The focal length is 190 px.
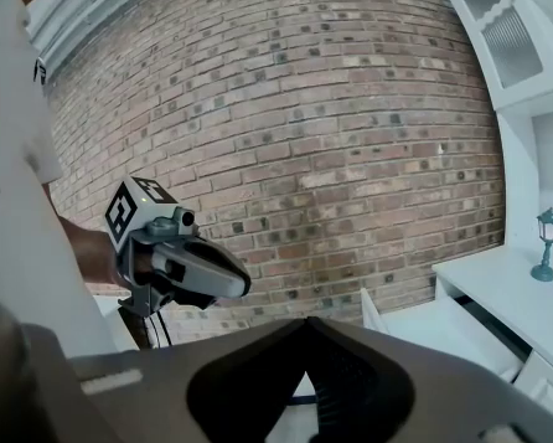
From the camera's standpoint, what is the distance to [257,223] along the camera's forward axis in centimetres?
68.6

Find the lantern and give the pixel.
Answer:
(547,242)

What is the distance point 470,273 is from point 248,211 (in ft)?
2.487

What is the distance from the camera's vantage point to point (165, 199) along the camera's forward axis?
0.225 metres

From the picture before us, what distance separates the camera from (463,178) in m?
0.510

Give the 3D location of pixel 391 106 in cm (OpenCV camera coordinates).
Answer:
(39.0, -42.1, 53.1)

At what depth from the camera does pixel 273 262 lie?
70.0cm

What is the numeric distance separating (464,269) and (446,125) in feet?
1.774

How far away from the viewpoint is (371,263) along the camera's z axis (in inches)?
24.97

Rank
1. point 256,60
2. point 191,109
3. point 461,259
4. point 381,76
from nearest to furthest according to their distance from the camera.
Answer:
point 461,259 < point 381,76 < point 256,60 < point 191,109

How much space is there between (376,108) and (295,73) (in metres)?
0.311

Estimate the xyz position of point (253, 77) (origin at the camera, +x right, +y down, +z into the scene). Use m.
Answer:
(-0.100, -0.523, 0.602)

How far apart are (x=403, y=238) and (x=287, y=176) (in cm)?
49.0

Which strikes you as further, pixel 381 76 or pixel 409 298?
pixel 409 298

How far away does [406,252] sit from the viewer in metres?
0.602

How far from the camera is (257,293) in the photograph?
0.735 m

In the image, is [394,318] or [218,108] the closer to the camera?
[394,318]

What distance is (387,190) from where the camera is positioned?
583mm
